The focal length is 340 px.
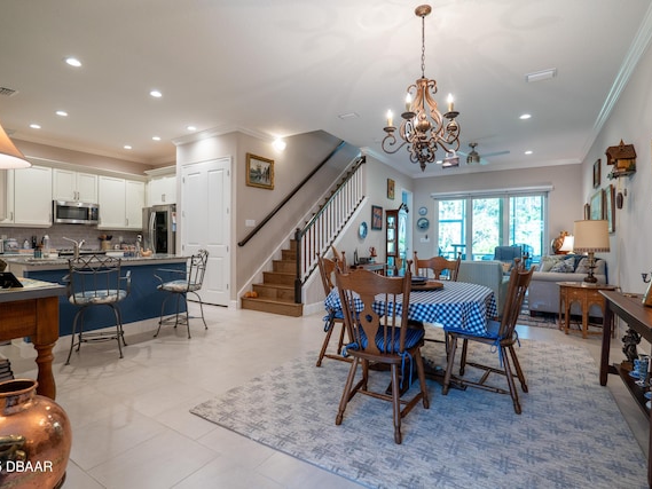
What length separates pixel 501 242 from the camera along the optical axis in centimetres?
809

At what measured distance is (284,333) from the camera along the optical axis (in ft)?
12.9

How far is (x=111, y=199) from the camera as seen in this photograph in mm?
6766

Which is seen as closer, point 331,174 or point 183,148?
point 183,148

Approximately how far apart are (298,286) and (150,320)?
193cm

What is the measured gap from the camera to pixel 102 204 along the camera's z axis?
6630mm

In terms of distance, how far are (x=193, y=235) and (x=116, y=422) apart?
4188mm

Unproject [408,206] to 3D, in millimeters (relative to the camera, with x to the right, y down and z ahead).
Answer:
(2211, -1014, 9019)

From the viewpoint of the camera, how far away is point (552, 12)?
260 centimetres

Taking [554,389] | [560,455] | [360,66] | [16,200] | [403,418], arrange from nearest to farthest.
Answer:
[560,455], [403,418], [554,389], [360,66], [16,200]

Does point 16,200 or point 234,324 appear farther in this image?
point 16,200

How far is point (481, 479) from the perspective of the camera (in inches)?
60.0

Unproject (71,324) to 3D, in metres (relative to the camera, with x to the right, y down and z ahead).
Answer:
(-2.54, 0.80, 3.37)

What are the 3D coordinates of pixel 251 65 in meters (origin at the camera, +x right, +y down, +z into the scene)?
(-0.76, -1.83, 3.45)

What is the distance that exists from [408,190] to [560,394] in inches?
276

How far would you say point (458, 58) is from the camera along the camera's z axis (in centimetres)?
328

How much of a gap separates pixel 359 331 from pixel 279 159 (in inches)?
183

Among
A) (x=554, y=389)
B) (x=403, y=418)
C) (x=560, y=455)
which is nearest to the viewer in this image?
(x=560, y=455)

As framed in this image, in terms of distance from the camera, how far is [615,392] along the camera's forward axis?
243cm

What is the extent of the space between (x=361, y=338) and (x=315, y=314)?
10.1 ft

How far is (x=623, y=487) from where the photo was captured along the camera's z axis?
1.48 meters

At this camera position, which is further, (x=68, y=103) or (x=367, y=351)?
(x=68, y=103)

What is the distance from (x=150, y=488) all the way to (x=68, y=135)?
6.41 meters
